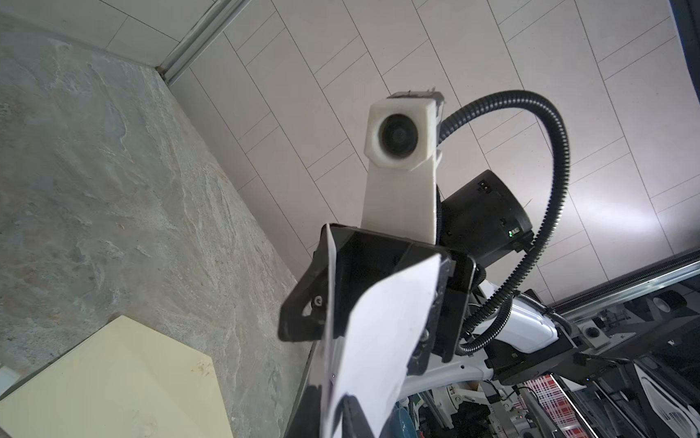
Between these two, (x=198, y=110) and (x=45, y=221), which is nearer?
(x=45, y=221)

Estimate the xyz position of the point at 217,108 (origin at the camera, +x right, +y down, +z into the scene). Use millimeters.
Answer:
(-354, -270, 718)

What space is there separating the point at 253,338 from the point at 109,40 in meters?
0.620

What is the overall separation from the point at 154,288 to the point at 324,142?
1.627ft

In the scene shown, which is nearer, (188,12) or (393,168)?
(393,168)

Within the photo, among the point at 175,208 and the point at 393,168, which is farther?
the point at 175,208

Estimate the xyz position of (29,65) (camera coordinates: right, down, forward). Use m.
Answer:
(-0.454, -0.204, 0.366)

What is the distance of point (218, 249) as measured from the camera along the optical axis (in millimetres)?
520

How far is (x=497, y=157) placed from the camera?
27.60 inches

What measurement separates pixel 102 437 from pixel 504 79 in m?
0.870

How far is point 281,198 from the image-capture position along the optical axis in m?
0.761

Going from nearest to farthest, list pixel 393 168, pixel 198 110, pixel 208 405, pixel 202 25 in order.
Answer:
pixel 393 168, pixel 208 405, pixel 202 25, pixel 198 110

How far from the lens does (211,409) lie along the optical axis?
1.124 feet

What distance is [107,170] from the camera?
39.1 cm

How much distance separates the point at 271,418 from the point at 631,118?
92.5 centimetres

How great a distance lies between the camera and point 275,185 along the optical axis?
75.4cm

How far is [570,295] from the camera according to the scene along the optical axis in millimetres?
762

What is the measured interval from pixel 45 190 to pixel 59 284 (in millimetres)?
116

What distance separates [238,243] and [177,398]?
316 millimetres

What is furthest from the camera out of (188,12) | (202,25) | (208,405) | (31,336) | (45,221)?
(202,25)

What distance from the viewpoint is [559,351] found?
0.404m

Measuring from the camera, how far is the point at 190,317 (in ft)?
1.273

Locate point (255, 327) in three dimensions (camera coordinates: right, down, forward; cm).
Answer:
(-18.4, 19.7, 49.9)
